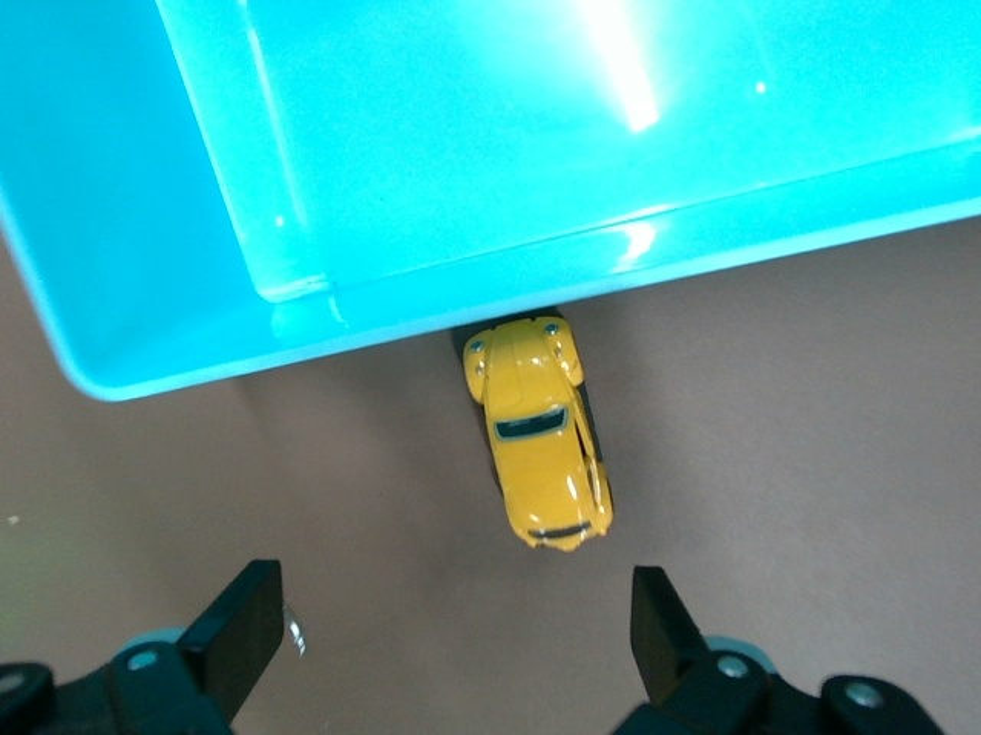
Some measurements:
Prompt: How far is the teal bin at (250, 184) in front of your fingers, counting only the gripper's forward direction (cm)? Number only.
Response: 9.8

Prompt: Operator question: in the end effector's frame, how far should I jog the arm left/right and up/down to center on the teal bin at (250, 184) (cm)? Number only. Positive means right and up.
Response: [-9.3, 13.4]

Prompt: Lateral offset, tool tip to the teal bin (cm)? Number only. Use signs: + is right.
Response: -9.3

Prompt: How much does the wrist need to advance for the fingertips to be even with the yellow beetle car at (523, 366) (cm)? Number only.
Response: 7.6

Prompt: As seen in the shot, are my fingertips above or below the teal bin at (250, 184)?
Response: below

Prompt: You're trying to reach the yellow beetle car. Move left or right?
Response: right

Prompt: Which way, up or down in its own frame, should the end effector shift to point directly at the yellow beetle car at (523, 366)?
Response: up

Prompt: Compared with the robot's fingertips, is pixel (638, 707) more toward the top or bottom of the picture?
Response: bottom

